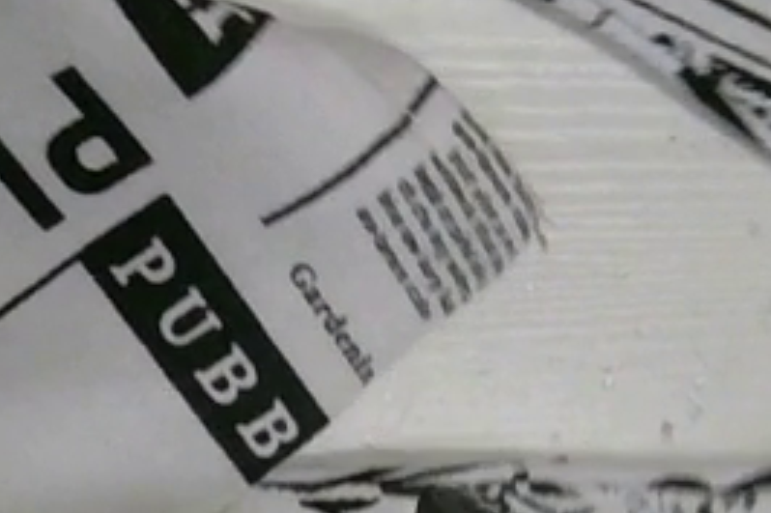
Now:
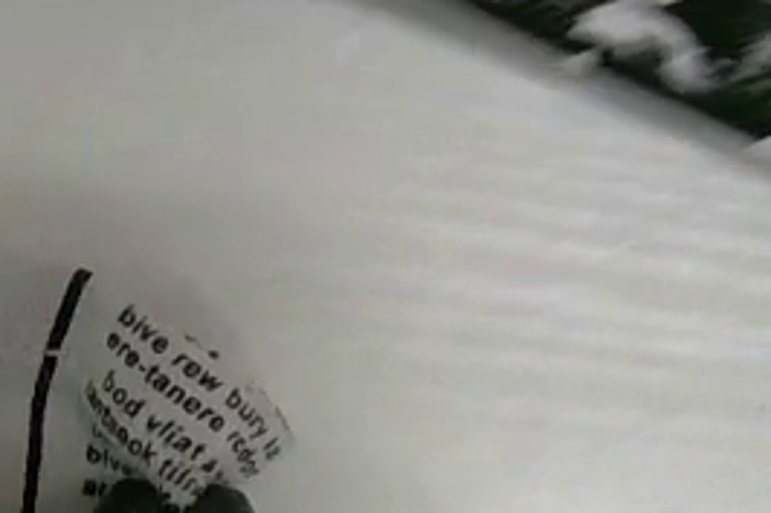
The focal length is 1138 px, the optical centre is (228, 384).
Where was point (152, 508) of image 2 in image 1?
on the gripper
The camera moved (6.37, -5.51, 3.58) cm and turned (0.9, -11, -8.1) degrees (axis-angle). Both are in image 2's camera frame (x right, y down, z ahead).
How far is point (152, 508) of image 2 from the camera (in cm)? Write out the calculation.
Match in image 1: it moves with the camera, so can't triangulate
Depth by eye ≈ 13.3 cm
